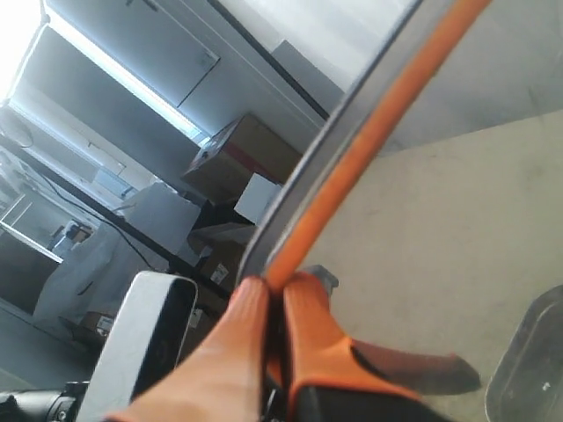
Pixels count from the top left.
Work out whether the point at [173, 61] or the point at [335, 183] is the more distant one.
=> the point at [173, 61]
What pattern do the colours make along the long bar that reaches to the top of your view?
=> lengthwise orange and grey stripes
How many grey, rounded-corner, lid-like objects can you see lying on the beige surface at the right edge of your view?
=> There is one.
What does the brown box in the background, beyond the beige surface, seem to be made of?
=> cardboard
